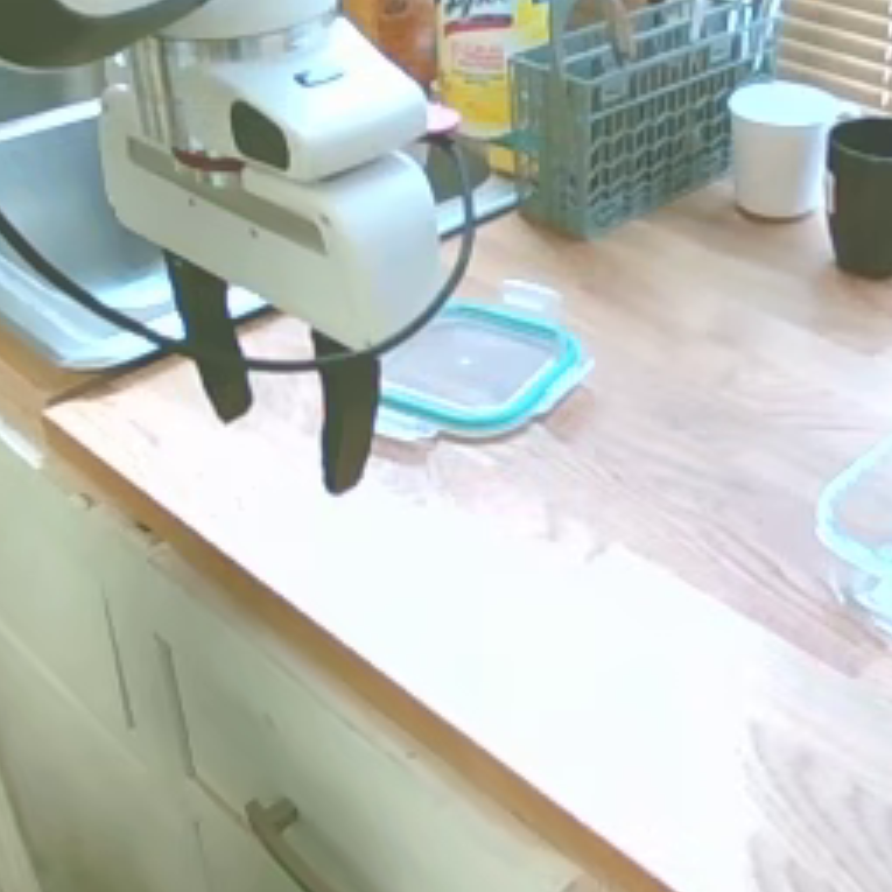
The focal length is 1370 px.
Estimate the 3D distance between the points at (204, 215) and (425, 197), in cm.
12.0
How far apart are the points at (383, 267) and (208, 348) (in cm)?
17.2
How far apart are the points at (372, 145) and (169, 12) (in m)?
0.093
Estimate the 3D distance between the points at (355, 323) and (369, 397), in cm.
7.1
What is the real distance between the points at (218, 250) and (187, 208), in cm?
2.5
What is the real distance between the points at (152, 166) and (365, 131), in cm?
15.0
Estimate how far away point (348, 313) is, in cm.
56.0
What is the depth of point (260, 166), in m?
0.542
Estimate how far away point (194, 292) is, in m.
0.656
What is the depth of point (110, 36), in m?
0.458
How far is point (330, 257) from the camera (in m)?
0.553
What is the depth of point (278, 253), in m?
0.578
